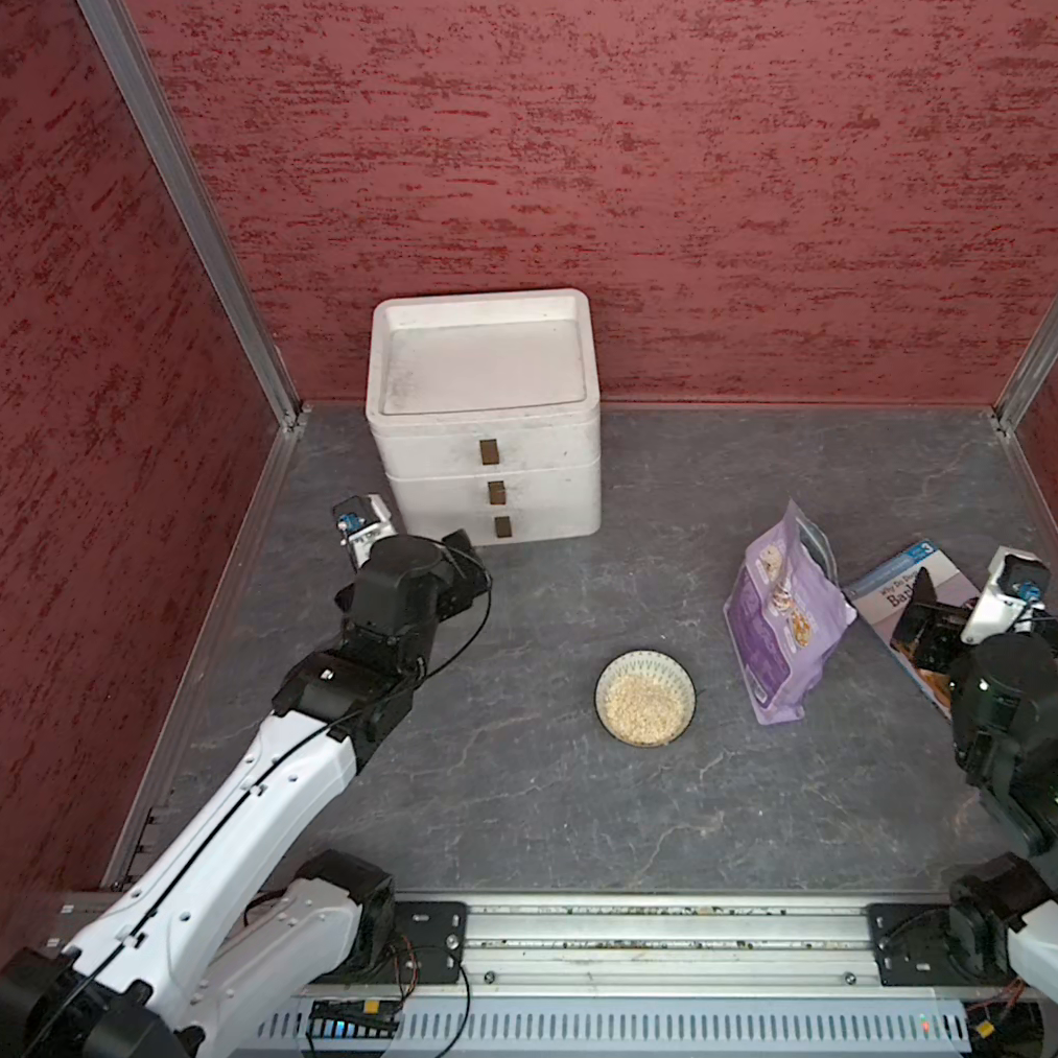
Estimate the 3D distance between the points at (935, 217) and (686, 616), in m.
0.621
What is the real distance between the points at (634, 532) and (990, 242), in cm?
63.1
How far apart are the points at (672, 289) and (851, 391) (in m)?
0.370
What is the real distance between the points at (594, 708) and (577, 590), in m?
0.200
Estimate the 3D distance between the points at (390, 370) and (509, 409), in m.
0.173
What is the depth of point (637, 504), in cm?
108.9
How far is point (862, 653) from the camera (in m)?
0.964
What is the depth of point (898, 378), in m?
1.222
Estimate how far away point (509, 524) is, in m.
1.029
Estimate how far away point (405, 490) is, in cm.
95.4
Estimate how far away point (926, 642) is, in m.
0.700
